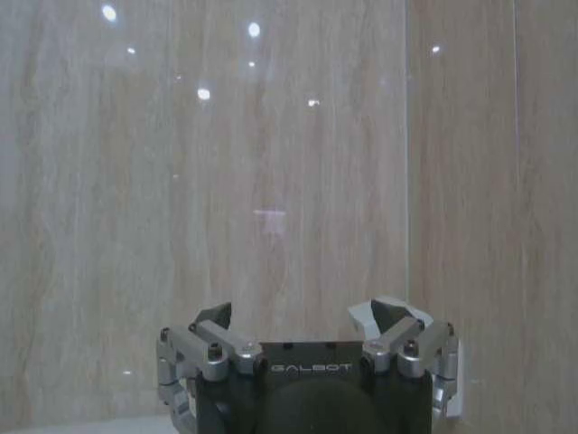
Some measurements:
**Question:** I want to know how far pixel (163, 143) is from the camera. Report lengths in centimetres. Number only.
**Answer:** 55.0

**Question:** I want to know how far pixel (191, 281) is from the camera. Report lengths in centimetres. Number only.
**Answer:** 53.9

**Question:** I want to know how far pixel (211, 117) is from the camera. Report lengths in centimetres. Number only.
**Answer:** 58.0

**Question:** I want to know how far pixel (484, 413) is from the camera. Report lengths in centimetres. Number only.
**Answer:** 40.8

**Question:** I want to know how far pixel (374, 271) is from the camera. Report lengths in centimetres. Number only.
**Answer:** 58.6

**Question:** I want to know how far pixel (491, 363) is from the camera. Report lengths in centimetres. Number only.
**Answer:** 39.7

